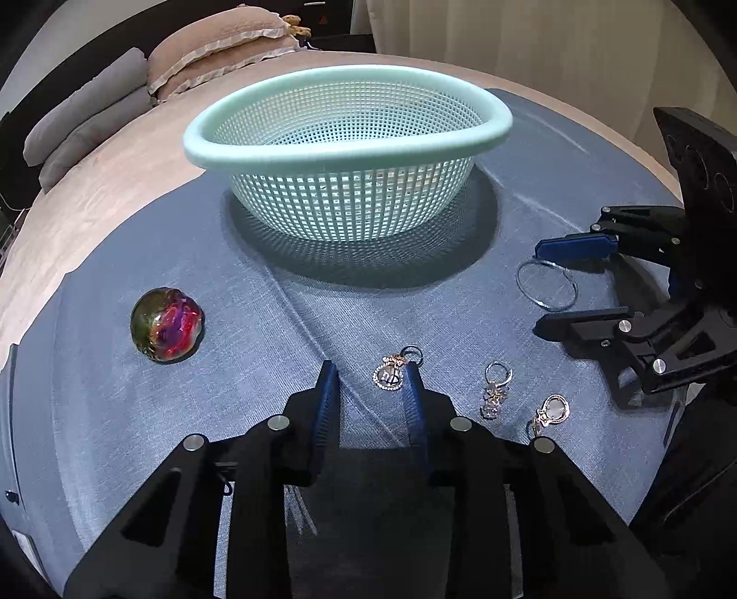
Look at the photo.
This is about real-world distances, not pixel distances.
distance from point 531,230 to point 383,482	19.6 cm
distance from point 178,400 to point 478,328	16.9 cm
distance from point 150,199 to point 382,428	31.4 cm
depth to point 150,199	22.7 cm
